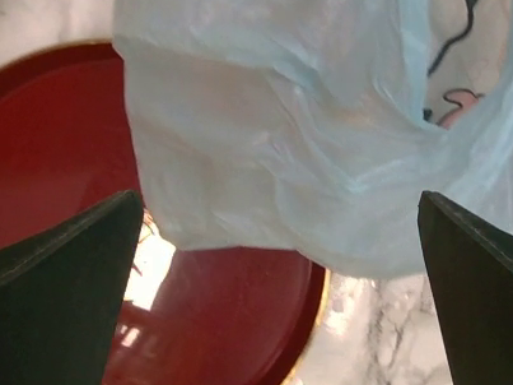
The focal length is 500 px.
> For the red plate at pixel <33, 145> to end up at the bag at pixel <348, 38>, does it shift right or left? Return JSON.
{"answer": "right"}
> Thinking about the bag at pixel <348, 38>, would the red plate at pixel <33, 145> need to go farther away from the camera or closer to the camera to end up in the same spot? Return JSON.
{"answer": "closer"}
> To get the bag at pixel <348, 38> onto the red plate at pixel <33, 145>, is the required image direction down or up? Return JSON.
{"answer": "down"}
